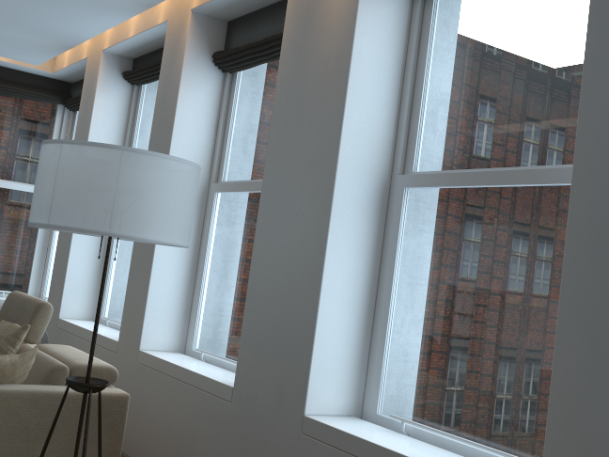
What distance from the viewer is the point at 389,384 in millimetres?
3881

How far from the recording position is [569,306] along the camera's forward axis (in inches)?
105

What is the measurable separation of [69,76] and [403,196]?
18.5ft

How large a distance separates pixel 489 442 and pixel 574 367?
2.71 feet

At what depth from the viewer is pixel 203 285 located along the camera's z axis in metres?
5.67

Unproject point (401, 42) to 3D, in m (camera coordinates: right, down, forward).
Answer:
(0.48, -0.92, 4.09)

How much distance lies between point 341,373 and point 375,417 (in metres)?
0.26

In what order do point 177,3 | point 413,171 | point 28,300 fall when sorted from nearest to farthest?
point 413,171 < point 28,300 < point 177,3

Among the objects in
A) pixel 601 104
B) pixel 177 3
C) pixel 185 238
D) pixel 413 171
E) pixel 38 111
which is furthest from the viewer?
pixel 38 111

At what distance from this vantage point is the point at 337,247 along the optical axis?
154 inches

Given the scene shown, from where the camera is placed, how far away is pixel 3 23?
6.79m

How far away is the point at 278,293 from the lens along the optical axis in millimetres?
4176

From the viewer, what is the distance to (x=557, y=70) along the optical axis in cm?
332

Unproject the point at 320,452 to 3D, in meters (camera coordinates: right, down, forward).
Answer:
(0.07, 0.98, 3.69)

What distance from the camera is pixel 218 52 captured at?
577 centimetres

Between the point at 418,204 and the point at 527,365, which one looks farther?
the point at 418,204

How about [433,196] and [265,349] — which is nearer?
[433,196]

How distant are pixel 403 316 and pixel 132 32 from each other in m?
3.89

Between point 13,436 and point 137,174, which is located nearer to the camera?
point 137,174

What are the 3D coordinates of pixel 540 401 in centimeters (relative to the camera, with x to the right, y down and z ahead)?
(89, 65, 312)

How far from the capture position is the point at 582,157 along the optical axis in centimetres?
269

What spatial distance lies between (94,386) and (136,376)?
6.42 feet

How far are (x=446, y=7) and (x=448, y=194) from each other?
944 millimetres
